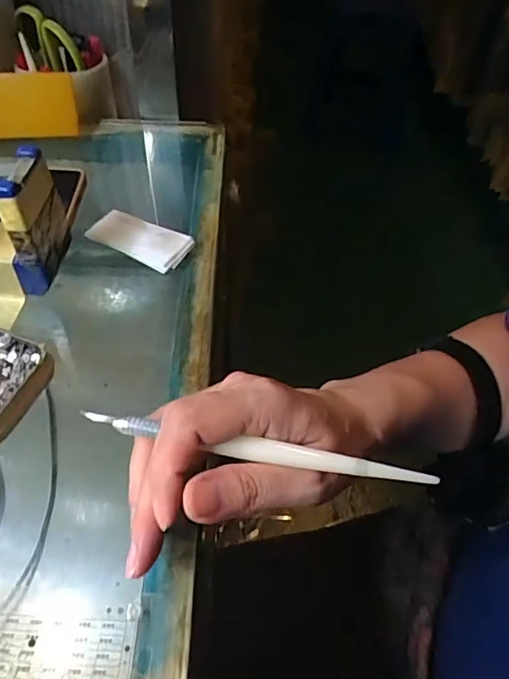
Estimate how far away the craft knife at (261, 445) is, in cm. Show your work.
Opposite edges: (88, 420), (437, 481)
Real span across the view ≈ 15.0 cm
Span in pixels = √((437 − 88)² + (481 − 420)²) = 354 px
Focal length ≈ 520 px
Depth = focal length × real span ÷ span in pixels = 520 × 15.0 ÷ 354 = 22.0 cm
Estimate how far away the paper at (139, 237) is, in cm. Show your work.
Opposite edges: (100, 219), (184, 258)
Real span across the view ≈ 6.5 cm
Span in pixels = √((184 − 100)² + (258 − 219)²) = 93 px
Depth = focal length × real span ÷ span in pixels = 520 × 6.5 ÷ 93 = 36.3 cm
